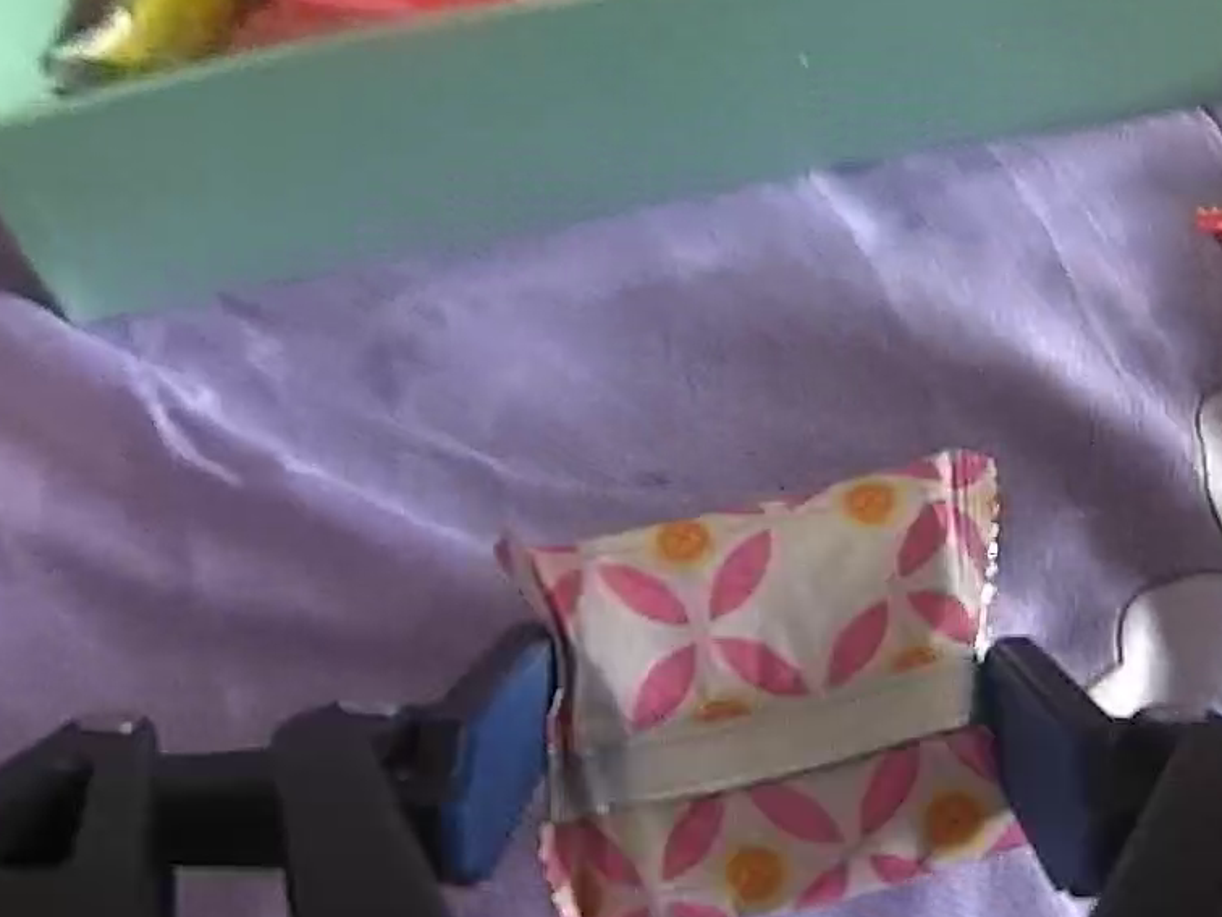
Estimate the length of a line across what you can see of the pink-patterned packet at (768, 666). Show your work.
Real size ≈ 5.2 cm
Opposite edges: (735, 511), (820, 908)
Apparent size = √((820 - 735)² + (908 - 511)²) = 406 px
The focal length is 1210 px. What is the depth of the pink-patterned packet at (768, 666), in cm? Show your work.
Distance from the camera = focal length × real size / apparent size = 1210 × 5.2 / 406 = 15.5 cm
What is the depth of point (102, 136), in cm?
16.9
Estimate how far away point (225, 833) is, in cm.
8.8
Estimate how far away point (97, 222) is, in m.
0.184
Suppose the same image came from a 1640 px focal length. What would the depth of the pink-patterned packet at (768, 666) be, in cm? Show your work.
Distance from the camera = focal length × real size / apparent size = 1640 × 5.2 / 406 = 21.0 cm
